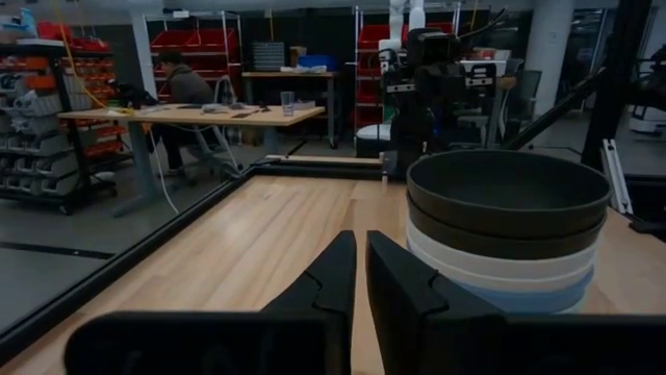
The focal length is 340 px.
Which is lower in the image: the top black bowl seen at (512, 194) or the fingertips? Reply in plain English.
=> The fingertips are lower in the image.
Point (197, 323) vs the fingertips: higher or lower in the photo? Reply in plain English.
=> Point (197, 323) is lower in the photo.
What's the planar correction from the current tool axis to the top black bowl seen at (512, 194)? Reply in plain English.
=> Move 168 millimetres to the right and 63 millimetres down.
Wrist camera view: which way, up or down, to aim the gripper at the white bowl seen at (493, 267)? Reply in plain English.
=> Down, in its own frame.
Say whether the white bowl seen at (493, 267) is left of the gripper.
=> nope
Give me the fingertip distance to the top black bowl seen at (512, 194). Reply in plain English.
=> That's about 285 millimetres.
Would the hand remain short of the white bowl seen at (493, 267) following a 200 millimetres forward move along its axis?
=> nope
